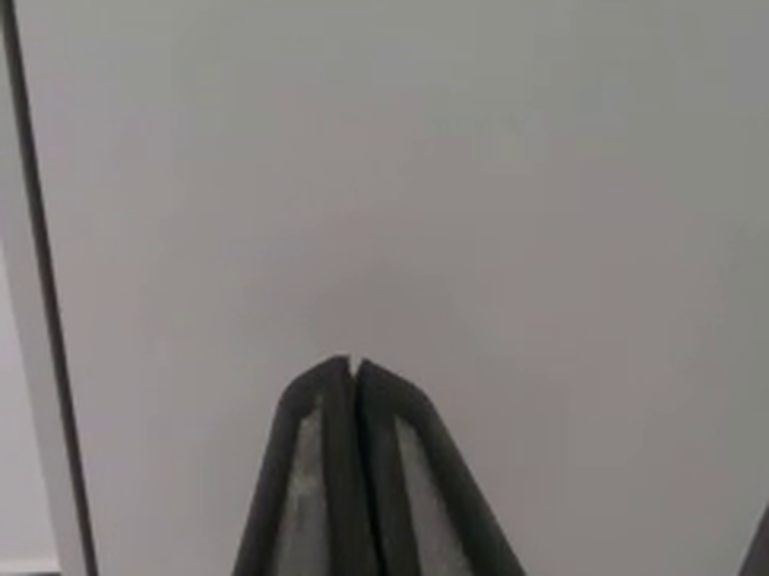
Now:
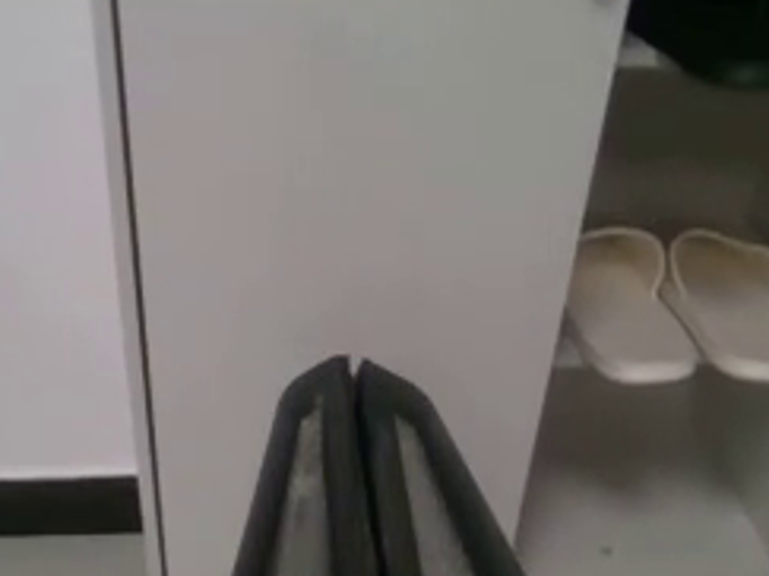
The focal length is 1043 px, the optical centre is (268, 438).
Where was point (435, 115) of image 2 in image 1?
[615, 16]
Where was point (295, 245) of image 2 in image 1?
[321, 283]
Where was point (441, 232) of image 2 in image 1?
[602, 257]
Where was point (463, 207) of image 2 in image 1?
[651, 208]
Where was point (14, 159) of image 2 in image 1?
out of view
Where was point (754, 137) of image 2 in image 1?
out of view
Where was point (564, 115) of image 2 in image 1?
out of view
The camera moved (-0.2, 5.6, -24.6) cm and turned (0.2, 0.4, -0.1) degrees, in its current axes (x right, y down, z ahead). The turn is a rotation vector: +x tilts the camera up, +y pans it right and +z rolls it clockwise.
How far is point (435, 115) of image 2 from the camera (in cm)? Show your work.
Match in image 1: (615, 16)
Lens distortion: small
Without the rotation = (615, 16) rotated by (-0.2, -0.4, 0.1) degrees = (607, 22)
Parallax in x = 607 - 435 = 172 px
Pixels from centre = 607 - 268 = 339 px
Depth = (focal length * move right - pixels from centre * move ahead) / parallax = (1043 * (-0.2) - 339 * (-24.6)) / 172 = (-208.6 - (-8339.4)) / 172 = 8130.8 / 172 = 47.3 cm
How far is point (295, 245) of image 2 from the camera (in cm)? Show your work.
Match in image 1: (321, 283)
Lens distortion: small
Without the rotation = (321, 283) rotated by (-0.2, -0.4, 0.1) degrees = (314, 287)
Parallax in y = 287 - 245 = 42 px
Pixels from centre = 287 - 438 = -151 px
Depth = (focal length * move down - pixels from centre * move ahead) / parallax = (1043 * 5.6 - (-151) * (-24.6)) / 42 = (5840.8 - 3714.6) / 42 = 2126.2 / 42 = 50.6 cm
